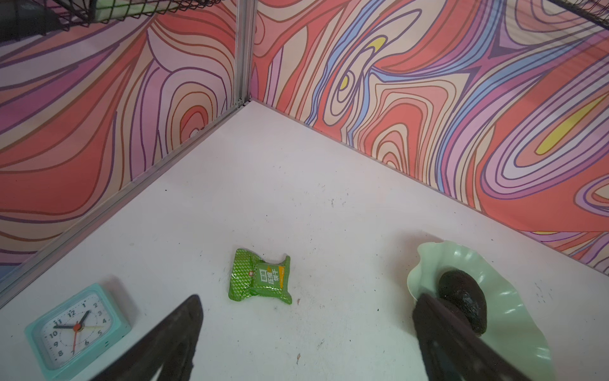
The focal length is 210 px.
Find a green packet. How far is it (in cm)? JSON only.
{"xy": [257, 277], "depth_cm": 30.5}
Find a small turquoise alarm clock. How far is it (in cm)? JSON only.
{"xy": [75, 332], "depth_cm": 21.5}
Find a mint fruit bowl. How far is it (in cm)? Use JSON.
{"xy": [514, 337], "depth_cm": 34.6}
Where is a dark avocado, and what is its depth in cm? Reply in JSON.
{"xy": [460, 290], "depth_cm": 35.1}
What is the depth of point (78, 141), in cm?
29.9
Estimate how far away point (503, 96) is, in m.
0.46
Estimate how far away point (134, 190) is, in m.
0.40
